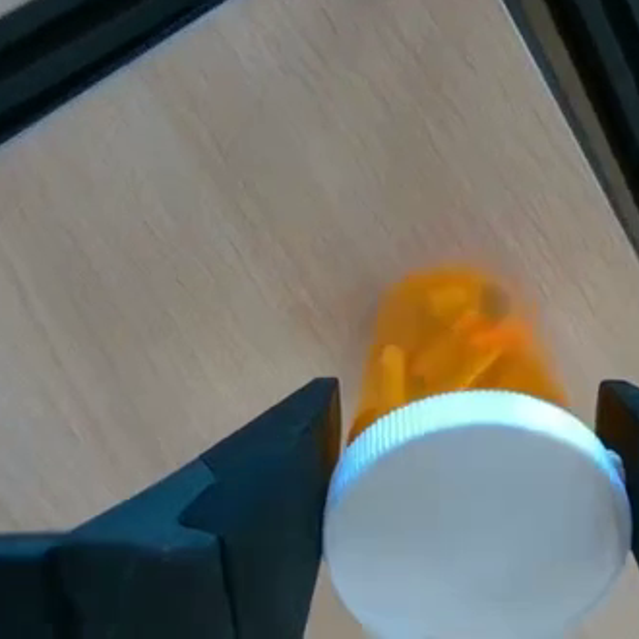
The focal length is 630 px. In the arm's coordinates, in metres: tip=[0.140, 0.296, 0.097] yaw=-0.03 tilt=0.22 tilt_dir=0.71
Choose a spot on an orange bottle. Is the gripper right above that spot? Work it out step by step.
Orange bottle: pixel (452, 339)
Spot straight below the gripper: (471, 405)
Offset right in the picture: about 0.005 m (as if seen from straight overhead; perspective puts the point's pixel left of the landing spot)
Offset up in the picture: about 0.002 m
Picture right, in the arm's axes = (cos(yaw), sin(yaw)) = (cos(-0.03), sin(-0.03)) = (1.000, -0.030)
Picture up, in the arm's axes = (-sin(yaw), cos(yaw)) = (0.030, 1.000)
Move = offset right * picture right + offset up * picture up = 0.005 * (1.000, -0.030) + 0.002 * (0.030, 1.000) = (0.005, 0.002) m
Goal = tip + move = (0.140, 0.296) + (0.005, 0.002) = (0.145, 0.298) m
Length of the move = sqrt(0.005^2 + 0.002^2) = 0.005 m
Lined up (within 0.02 m)? 0.005 < 0.02, so yes
